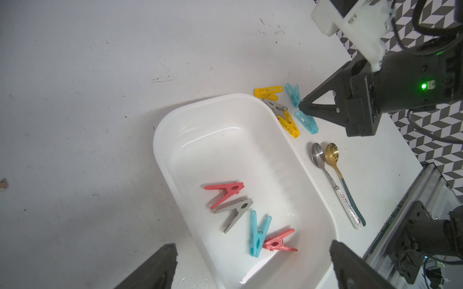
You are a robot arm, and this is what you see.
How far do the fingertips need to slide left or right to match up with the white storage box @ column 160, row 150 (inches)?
3.8 inches to the left
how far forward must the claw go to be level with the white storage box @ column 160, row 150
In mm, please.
Approx. 105 millimeters
